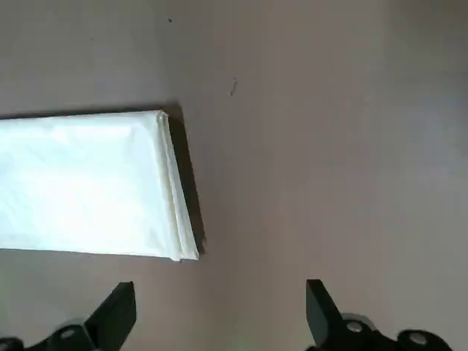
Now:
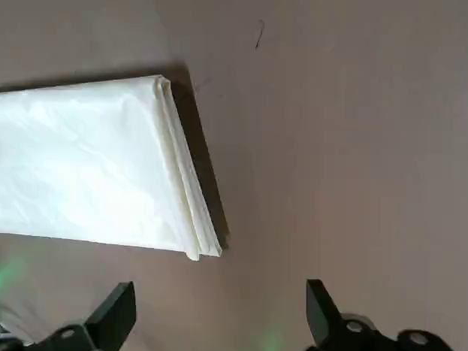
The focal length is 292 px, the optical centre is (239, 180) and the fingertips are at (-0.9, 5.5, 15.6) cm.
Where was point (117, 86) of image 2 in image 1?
[127, 117]
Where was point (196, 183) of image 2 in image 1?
[182, 198]
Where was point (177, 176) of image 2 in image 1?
[169, 192]
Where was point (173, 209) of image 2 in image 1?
[162, 220]
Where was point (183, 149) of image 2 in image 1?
[175, 169]
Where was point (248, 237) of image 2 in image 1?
[222, 243]
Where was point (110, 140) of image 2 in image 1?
[114, 161]
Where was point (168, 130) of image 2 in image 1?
[165, 154]
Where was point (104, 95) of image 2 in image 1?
[114, 124]
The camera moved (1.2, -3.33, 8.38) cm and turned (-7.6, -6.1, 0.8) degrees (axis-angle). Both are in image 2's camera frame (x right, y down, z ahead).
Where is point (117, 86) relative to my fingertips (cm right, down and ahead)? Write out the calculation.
Same point in image 1: (127, 117)
Lens distortion: small
With the camera's turn undone = (127, 117) rotated by (7.6, 6.1, -0.8) degrees = (157, 79)
Parallax in x = 157 - 117 = 40 px
Pixels from centre = 157 - 239 = -82 px
Depth = (focal length × move right - pixels from centre × move ahead) / parallax = (292 × 1.2 - (-82) × 8.38) / 40 = (350.4 - (-687.16)) / 40 = 1037.56 / 40 = 25.9 cm
Right of the camera = (x - centre x) × depth / focal length = (117 - 239) × 25.9 / 292 = -10.8 cm
Down from the camera = (y - centre y) × depth / focal length = (86 - 180) × 25.9 / 292 = -8.3 cm
From the fingertips = (right, down, depth) - fingertips = (-10.8, -8.3, 25.9) - (-0.9, 5.5, 15.6) = (-9.9, -13.8, 10.3) cm
Is that point where the fingertips would close? no
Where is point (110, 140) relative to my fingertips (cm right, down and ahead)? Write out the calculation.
Same point in image 1: (114, 161)
Lens distortion: small
With the camera's turn undone = (114, 161) rotated by (7.6, 6.1, -0.8) degrees = (147, 125)
Parallax in x = 147 - 110 = 37 px
Pixels from centre = 147 - 239 = -92 px
Depth = (focal length × move right - pixels from centre × move ahead) / parallax = (292 × 1.2 - (-92) × 8.38) / 37 = (350.4 - (-770.96)) / 37 = 1121.36 / 37 = 30.3 cm
Right of the camera = (x - centre x) × depth / focal length = (110 - 239) × 30.3 / 292 = -13.4 cm
Down from the camera = (y - centre y) × depth / focal length = (140 - 180) × 30.3 / 292 = -4.2 cm
From the fingertips = (right, down, depth) - fingertips = (-13.4, -4.2, 30.3) - (-0.9, 5.5, 15.6) = (-12.5, -9.7, 14.7) cm
Is that point where the fingertips would close? no
